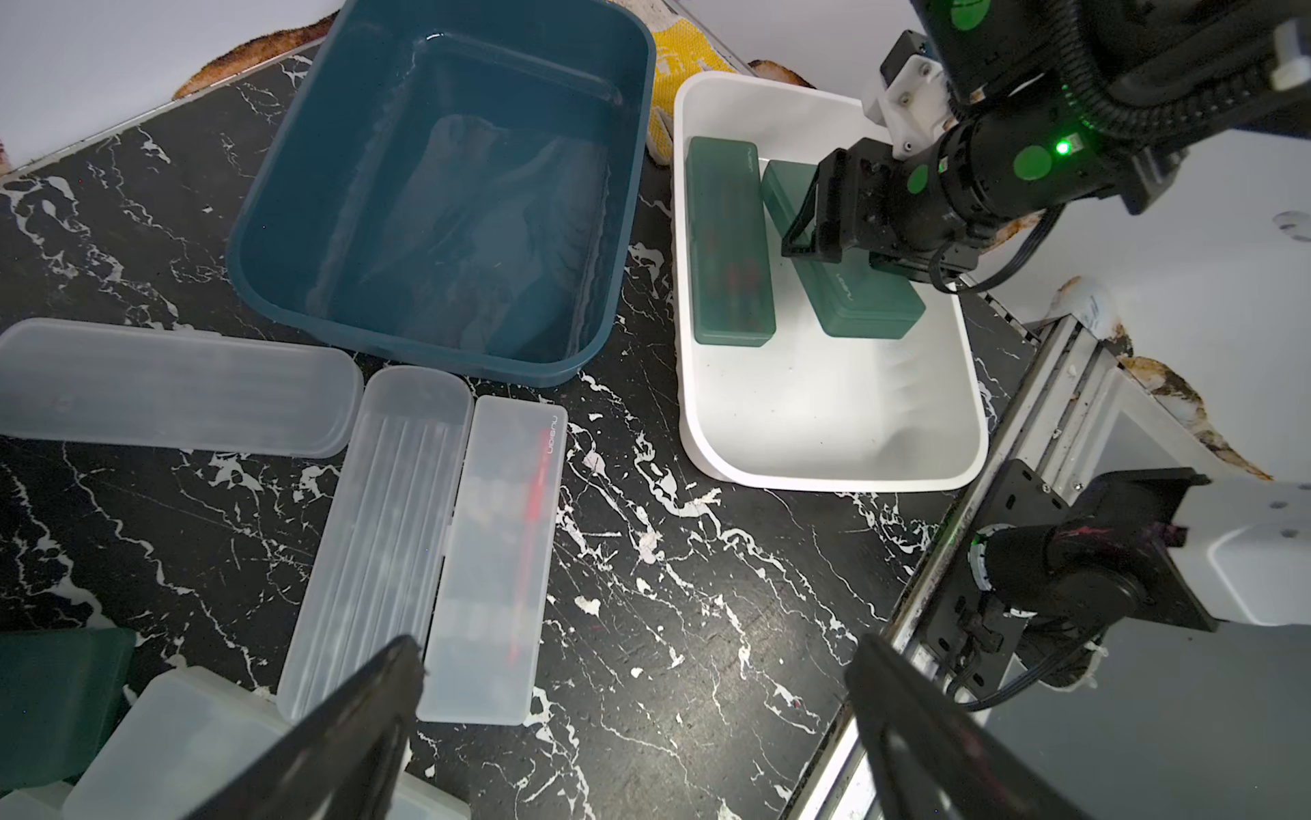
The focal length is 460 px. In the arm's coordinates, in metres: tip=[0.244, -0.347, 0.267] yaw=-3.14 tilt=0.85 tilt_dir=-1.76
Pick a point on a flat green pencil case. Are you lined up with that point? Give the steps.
Flat green pencil case: at (730, 241)
Where the gripper would land if lowered vertically: (565, 607)
Gap right in the picture ≈ 0.114 m
Gap up in the picture ≈ 0.262 m
Picture right, in the arm's axes = (cos(yaw), sin(yaw)) = (cos(-3.14), sin(-3.14)) = (-1.000, -0.002)
Picture up, in the arm's axes = (-sin(yaw), cos(yaw)) = (0.002, -1.000)
Move = gap right × picture right + gap up × picture up = 0.114 × (-1.000, -0.002) + 0.262 × (0.002, -1.000) = (-0.113, -0.262) m
Target = tip + move = (0.244, -0.347) + (-0.113, -0.262) = (0.131, -0.609) m
Distance to move = √((-0.113)² + (-0.262)²) = 0.285 m
Lined up (within 0.02 m)? 0.285 ≥ 0.02, so no
